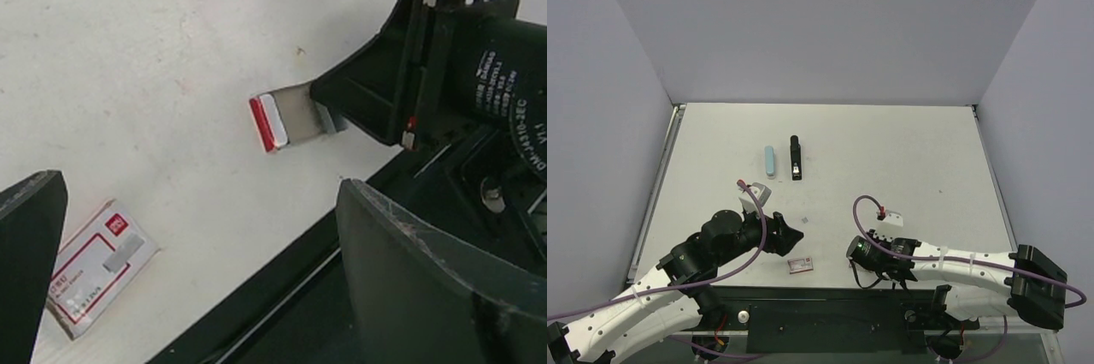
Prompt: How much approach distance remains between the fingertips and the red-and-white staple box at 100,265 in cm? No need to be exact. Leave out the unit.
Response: 6

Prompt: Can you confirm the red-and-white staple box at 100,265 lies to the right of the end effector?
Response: no

